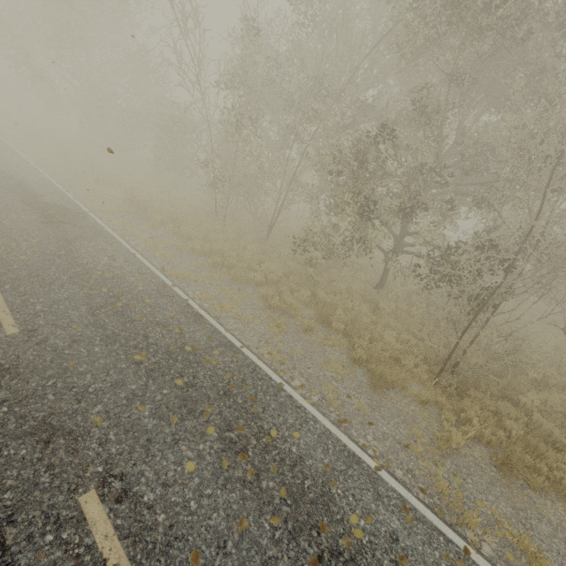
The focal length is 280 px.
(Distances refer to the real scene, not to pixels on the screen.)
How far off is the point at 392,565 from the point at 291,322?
5.75 metres

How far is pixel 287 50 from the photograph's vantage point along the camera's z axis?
1448 cm

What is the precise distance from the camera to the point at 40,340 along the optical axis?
17.1 feet

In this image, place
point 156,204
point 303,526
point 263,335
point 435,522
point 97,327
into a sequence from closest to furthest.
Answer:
point 303,526, point 435,522, point 97,327, point 263,335, point 156,204

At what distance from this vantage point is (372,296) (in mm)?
11344

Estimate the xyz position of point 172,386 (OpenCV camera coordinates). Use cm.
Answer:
(-203, 189, 518)

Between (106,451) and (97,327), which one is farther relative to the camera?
(97,327)

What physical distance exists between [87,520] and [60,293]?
5.03 meters

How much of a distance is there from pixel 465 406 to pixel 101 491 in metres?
7.76

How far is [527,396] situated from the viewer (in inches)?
345

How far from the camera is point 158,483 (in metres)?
3.76

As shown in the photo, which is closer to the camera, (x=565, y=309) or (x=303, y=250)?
(x=303, y=250)

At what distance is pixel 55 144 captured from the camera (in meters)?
20.2

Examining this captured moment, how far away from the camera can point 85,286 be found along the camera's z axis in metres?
7.00

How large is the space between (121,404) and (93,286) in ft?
12.5

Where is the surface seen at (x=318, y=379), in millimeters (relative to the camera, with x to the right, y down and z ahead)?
(865, 2338, 6832)

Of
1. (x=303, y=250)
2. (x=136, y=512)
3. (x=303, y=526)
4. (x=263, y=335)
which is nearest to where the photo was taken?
(x=136, y=512)

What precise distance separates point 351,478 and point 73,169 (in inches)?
808

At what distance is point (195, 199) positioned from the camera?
60.7 ft

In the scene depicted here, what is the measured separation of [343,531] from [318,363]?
146 inches

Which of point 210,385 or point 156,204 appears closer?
point 210,385

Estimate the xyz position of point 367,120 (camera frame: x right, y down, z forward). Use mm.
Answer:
(3465, -6657, 11609)

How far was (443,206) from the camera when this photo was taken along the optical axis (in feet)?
30.9
